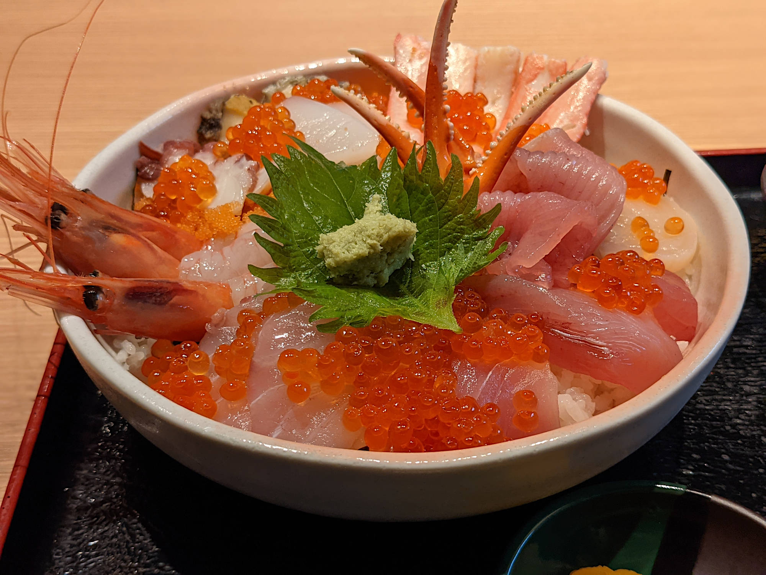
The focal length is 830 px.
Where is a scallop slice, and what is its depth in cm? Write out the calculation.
Position in the image: (656, 220)
Endpoints: (612, 227), (696, 239)
Apparent size = sqrt((696 - 612)^2 + (239 - 227)^2) = 85 px
Actual size: about 2.9 cm
Depth = focal length * actual size / apparent size = 830 * 2.9 / 85 = 28.3 cm
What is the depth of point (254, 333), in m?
0.242
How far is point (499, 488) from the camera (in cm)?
20.7
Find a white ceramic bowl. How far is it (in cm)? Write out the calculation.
Position in the image: (462, 467)
Endpoints: (108, 397), (735, 316)
Apparent size = sqrt((735 - 108)^2 + (397 - 316)^2) = 632 px
Actual size: about 16.3 cm
Depth = focal length * actual size / apparent size = 830 * 16.3 / 632 = 21.4 cm
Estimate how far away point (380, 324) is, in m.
0.236
